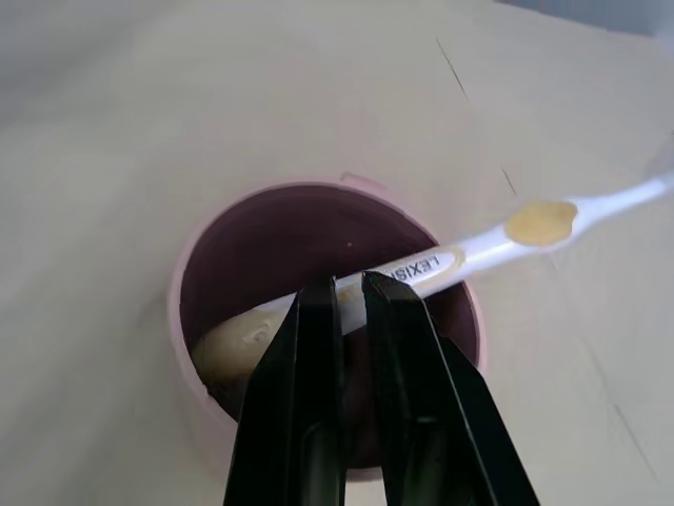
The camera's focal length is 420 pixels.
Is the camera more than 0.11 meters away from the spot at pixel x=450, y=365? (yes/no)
No.
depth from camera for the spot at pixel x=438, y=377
0.064 meters.
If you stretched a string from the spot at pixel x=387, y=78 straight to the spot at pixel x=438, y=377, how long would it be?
0.336 meters.
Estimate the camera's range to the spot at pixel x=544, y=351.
0.242 meters.
